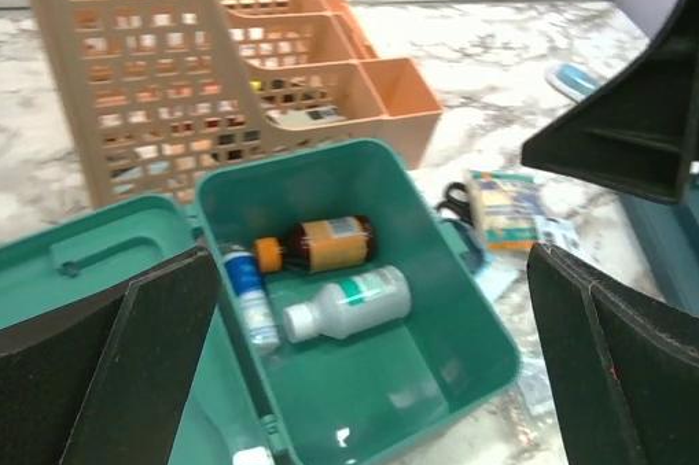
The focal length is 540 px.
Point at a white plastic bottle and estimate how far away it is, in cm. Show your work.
Location: (360, 302)
Edges: (286, 327), (408, 286)
Size in pixels = √((408 − 286)² + (327 − 286)²) = 129 px
Real size ≈ 10.3 cm
Depth = focal length × real size / size in pixels = 540 × 10.3 / 129 = 43.1 cm
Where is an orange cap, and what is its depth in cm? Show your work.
Location: (269, 254)
Edges: (266, 237), (269, 271)
Size in pixels = √((269 − 266)² + (271 − 237)²) = 34 px
Real size ≈ 2.8 cm
Depth = focal length × real size / size in pixels = 540 × 2.8 / 34 = 44.5 cm
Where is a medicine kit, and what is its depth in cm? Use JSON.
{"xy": [300, 419], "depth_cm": 40.2}
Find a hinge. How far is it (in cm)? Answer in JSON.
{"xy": [275, 439], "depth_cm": 27.6}
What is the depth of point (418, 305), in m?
0.45
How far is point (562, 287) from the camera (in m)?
0.12
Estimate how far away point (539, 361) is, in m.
0.46
